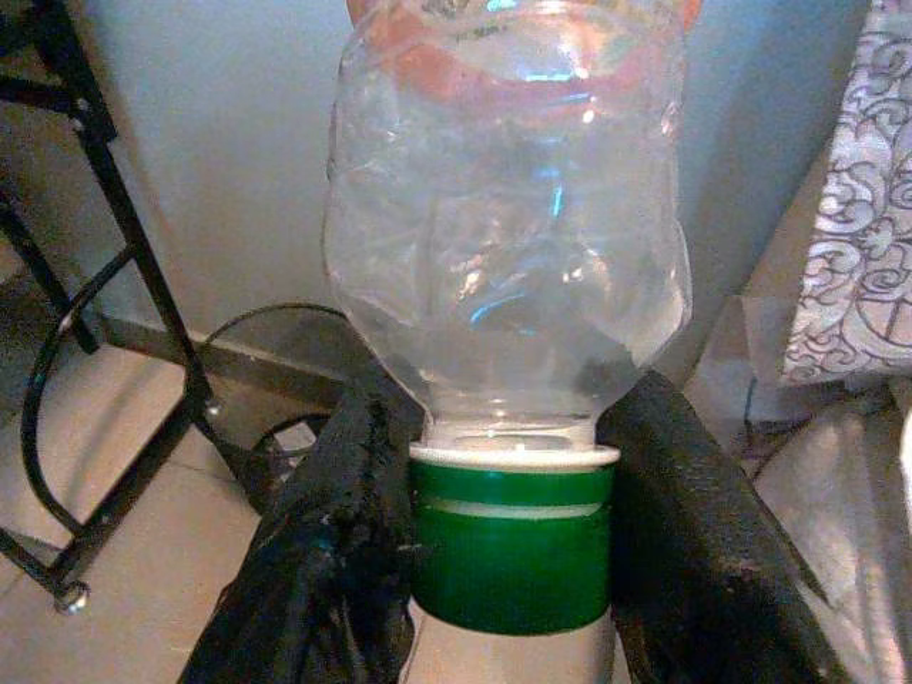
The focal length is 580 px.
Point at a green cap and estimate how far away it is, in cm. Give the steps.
Pixel: (515, 542)
Edges: (423, 546), (607, 551)
Size in pixels = √((607 - 423)² + (551 - 546)²) = 184 px
Physical size ≈ 2.2 cm
Depth = focal length × physical size / size in pixels = 580 × 2.2 / 184 = 6.9 cm
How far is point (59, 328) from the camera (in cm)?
65.0
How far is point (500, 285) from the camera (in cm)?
7.0
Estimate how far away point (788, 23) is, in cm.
41.8
